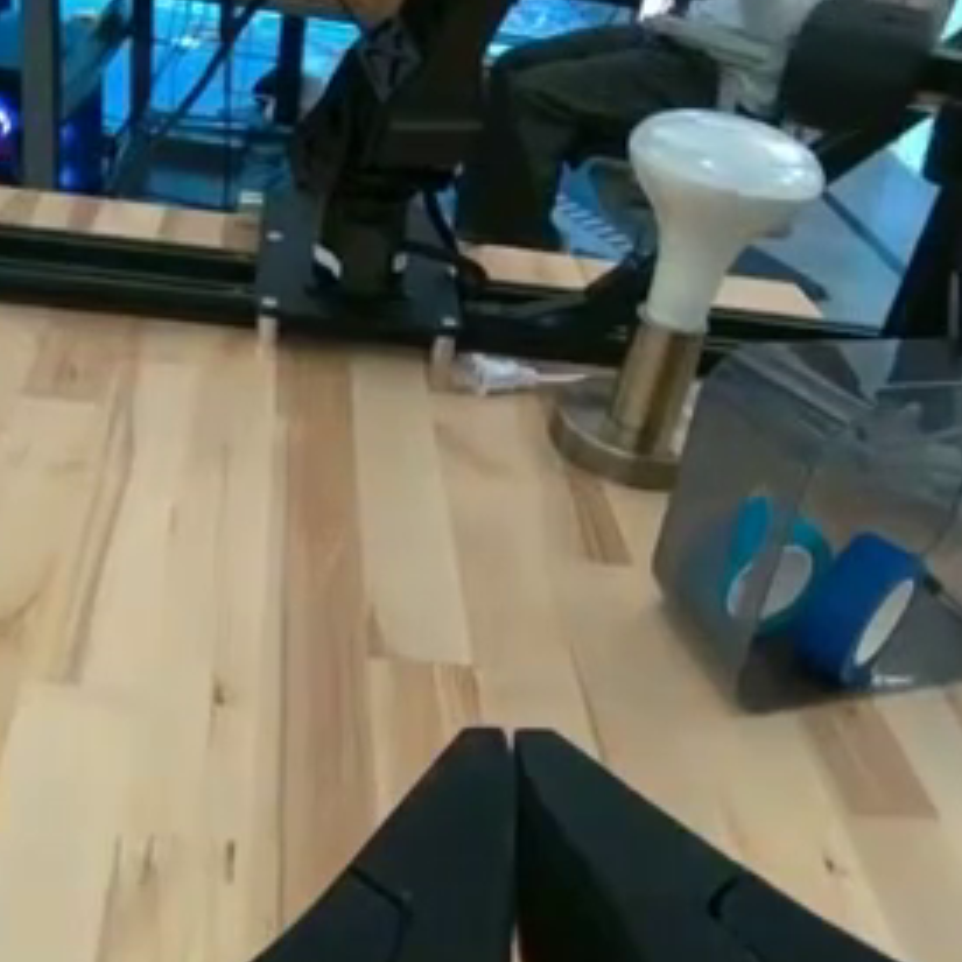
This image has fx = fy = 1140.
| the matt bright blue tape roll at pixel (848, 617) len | 6.4 centimetres |
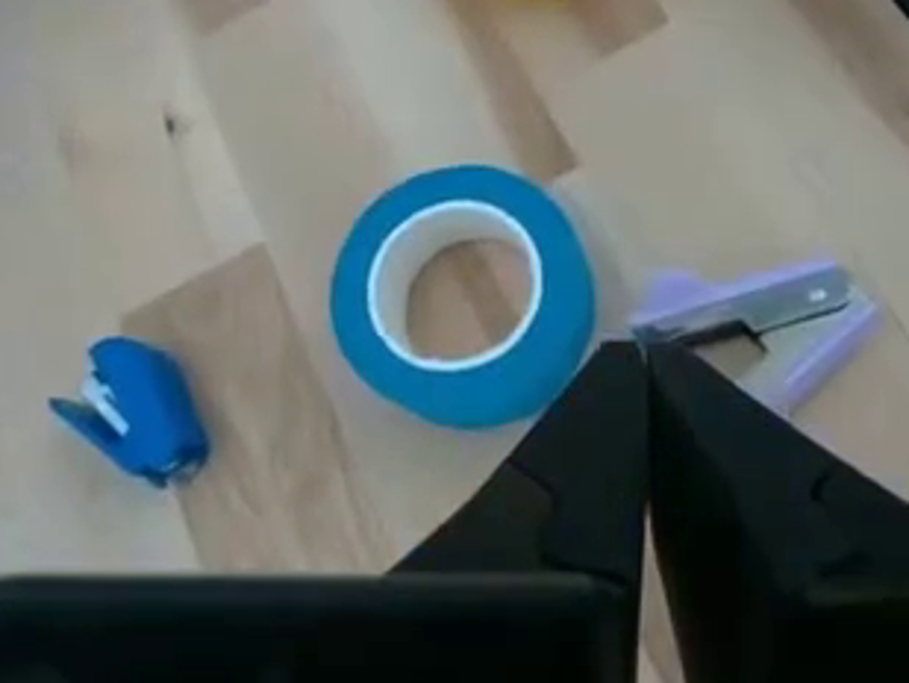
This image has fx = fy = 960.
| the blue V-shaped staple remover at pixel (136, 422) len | 3.8 centimetres |
